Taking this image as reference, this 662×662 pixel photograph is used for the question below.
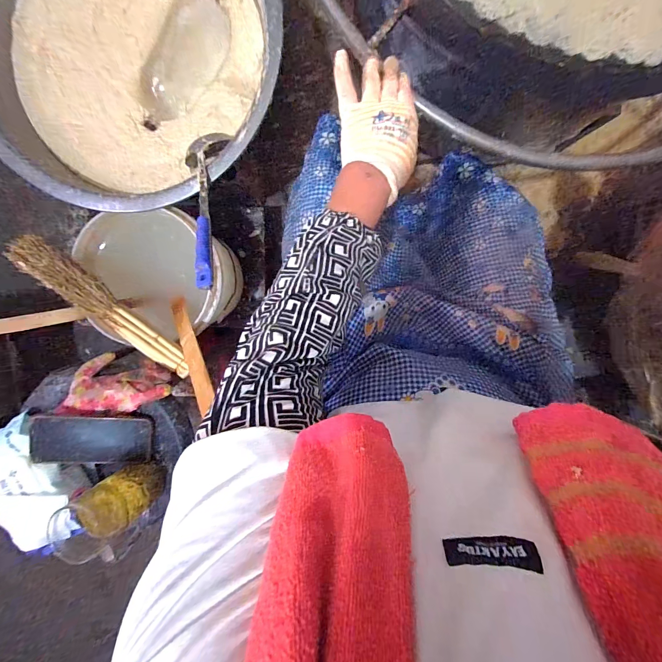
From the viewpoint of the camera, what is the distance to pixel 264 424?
23.1cm

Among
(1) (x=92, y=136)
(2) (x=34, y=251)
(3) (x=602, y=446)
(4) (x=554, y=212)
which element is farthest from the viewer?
(4) (x=554, y=212)

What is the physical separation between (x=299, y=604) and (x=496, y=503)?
13.3cm

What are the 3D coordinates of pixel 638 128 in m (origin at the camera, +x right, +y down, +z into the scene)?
(0.829, -0.546, 0.880)

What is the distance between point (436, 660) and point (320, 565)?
0.059 meters

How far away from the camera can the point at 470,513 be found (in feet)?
0.646

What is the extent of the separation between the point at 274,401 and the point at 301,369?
43 millimetres

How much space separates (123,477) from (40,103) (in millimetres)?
672

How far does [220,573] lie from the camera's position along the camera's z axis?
0.554 ft

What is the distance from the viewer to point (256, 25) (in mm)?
603

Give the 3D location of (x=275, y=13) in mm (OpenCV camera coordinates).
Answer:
(-85, -487, 500)

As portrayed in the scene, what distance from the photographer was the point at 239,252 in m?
0.770

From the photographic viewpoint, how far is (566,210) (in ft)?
2.864

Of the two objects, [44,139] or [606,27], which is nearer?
[606,27]

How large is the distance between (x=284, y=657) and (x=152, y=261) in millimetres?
734

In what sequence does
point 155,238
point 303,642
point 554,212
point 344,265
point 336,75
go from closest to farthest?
point 303,642 → point 344,265 → point 336,75 → point 155,238 → point 554,212

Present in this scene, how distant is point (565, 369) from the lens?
17.01 inches

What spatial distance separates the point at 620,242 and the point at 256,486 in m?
1.015

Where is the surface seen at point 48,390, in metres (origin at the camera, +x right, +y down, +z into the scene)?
(-0.454, 0.095, 0.524)

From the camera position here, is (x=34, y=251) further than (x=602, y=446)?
Yes

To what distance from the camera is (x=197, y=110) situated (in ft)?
1.982

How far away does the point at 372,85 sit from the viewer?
0.364 metres

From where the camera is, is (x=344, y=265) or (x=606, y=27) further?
(x=606, y=27)
